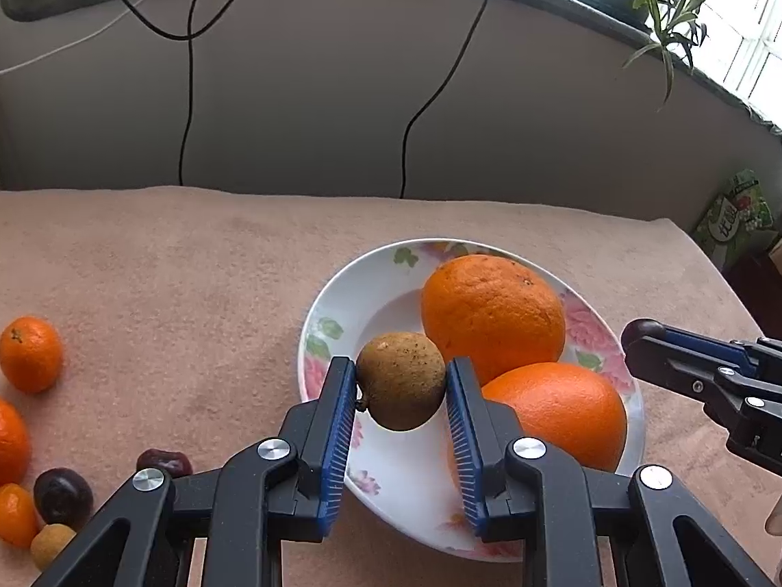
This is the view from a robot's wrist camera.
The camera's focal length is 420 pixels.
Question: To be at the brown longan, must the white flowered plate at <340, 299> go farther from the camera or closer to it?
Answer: Closer.

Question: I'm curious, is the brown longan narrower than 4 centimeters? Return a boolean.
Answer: True

